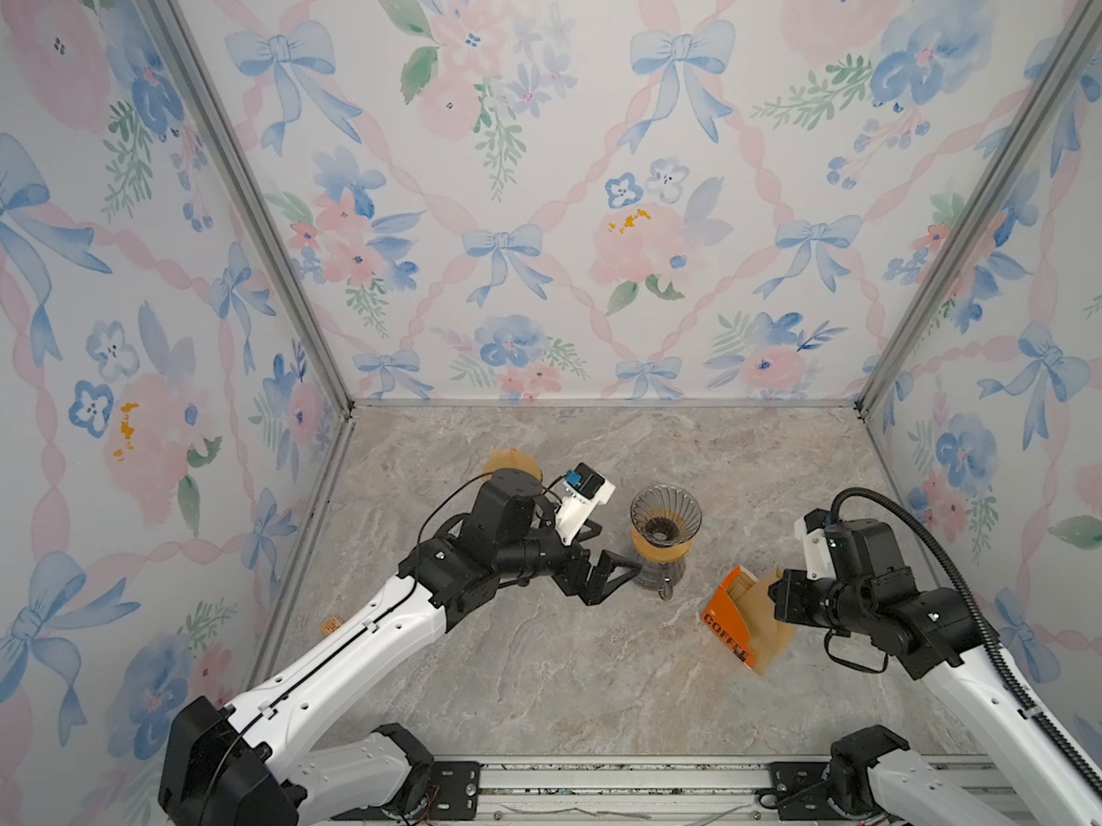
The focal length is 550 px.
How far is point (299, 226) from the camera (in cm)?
96.3
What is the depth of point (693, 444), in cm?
118.2
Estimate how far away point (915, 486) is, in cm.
111.8
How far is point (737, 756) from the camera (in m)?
0.794
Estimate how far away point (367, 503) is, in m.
1.072
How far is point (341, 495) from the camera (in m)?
1.097
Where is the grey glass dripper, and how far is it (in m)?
(662, 514), 0.906 m
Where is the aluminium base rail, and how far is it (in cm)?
(553, 814), 74.2 cm
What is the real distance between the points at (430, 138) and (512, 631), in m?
0.804
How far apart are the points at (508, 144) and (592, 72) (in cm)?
16.2
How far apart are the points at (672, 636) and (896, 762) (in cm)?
34.7
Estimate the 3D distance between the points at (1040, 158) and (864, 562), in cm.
73.8
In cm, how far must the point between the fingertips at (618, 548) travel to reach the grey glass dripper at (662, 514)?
20.1
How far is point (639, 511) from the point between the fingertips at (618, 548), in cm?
15.6
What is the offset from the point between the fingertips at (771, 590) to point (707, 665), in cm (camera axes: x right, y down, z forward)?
-6.9, 14.1, 9.2
